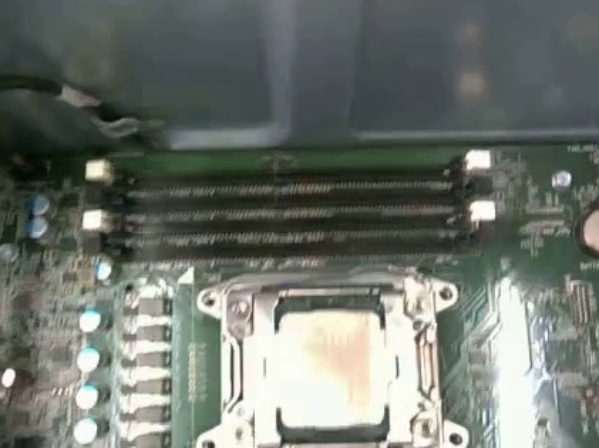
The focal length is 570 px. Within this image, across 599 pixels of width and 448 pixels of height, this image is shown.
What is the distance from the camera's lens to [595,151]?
24.3cm

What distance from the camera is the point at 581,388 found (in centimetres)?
21.6

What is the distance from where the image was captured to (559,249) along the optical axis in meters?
0.231

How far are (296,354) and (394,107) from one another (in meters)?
0.100

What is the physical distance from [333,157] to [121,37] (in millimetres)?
100

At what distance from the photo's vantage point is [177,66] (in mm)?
188

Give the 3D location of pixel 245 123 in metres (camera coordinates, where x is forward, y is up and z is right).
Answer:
(0.229, 0.040, -0.021)

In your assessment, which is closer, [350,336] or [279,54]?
[279,54]

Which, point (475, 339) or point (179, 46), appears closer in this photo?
point (179, 46)

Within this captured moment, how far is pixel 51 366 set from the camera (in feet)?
0.717

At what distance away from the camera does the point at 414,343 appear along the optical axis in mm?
215

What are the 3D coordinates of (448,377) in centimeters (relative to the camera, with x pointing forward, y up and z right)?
(21.7, -6.0, 5.9)

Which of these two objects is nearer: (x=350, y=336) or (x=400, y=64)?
(x=400, y=64)

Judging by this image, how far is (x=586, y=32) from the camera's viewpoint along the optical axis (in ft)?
0.558

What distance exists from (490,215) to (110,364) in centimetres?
15.9

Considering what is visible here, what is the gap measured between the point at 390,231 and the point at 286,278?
47 millimetres

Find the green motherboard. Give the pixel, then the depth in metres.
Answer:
(557, 353), 0.220 metres

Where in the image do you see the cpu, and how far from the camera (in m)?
(332, 367), 0.210 m

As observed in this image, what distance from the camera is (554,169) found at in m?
0.240
